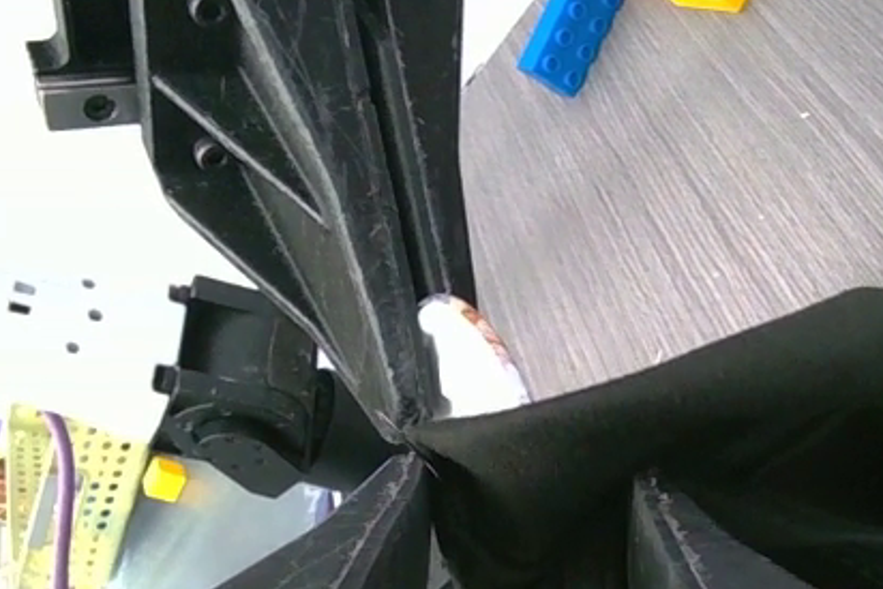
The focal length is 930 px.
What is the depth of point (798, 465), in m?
0.149
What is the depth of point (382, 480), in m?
0.132
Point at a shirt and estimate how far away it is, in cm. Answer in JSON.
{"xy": [830, 442], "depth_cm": 14.9}
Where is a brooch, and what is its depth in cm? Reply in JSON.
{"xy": [472, 360], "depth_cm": 13.9}
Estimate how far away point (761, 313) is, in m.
0.364
